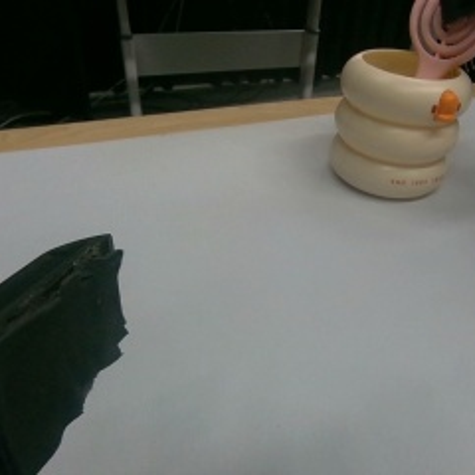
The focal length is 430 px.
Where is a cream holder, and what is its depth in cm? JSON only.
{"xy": [400, 109], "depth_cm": 31.0}
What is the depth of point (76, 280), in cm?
7.2
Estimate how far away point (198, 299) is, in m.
0.254
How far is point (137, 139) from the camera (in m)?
0.407
